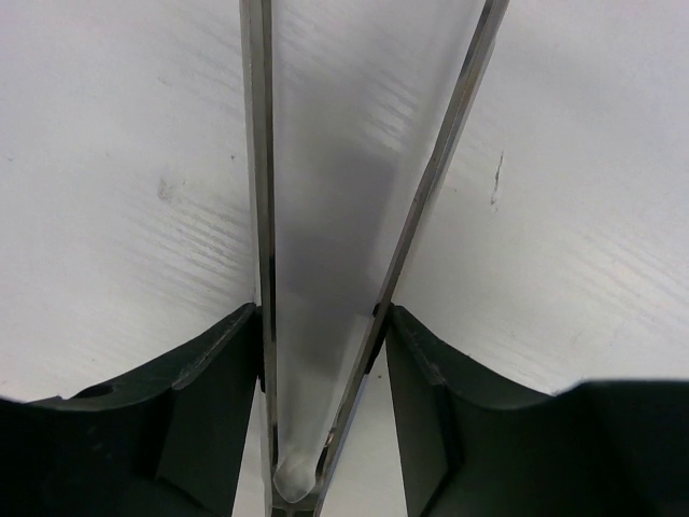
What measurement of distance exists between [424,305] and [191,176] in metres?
0.090

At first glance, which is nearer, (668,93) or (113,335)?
(668,93)

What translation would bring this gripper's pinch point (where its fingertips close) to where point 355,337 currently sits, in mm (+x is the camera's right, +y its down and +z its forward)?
(11, 10, 5)

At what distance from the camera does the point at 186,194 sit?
5.34 inches

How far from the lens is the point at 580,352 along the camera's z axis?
0.522 ft

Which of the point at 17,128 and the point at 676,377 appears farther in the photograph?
the point at 676,377

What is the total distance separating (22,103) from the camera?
12.6cm

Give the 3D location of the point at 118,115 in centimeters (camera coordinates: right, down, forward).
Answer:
(-6.8, -4.6, 12.7)

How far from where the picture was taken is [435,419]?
74 mm

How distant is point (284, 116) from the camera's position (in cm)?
12.9

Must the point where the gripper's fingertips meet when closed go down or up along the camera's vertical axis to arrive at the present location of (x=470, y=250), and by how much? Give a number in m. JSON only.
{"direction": "up", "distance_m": 0.022}

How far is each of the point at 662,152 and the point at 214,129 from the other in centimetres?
14.3

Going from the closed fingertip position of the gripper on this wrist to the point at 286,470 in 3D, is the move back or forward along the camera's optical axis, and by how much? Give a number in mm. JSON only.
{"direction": "forward", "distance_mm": 25}

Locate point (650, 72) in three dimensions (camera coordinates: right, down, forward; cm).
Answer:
(9.5, -5.8, 12.7)

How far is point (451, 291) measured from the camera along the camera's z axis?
5.87 inches

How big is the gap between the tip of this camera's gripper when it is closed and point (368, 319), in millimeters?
16

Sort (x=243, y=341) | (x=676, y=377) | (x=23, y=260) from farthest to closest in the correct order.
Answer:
(x=676, y=377)
(x=23, y=260)
(x=243, y=341)

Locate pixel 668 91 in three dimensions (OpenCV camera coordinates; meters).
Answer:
(0.101, -0.054, 0.129)

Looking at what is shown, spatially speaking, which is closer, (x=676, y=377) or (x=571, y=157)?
(x=571, y=157)

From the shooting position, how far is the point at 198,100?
4.98 inches

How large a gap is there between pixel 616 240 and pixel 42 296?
0.661ft

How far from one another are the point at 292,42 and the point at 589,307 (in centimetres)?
13.6

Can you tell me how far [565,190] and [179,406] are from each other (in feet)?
0.431

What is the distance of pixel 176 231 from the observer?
14.0cm

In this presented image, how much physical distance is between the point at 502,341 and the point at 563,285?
30mm

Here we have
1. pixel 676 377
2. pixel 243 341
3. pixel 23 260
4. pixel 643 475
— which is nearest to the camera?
pixel 643 475

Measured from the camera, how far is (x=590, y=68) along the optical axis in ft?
0.413
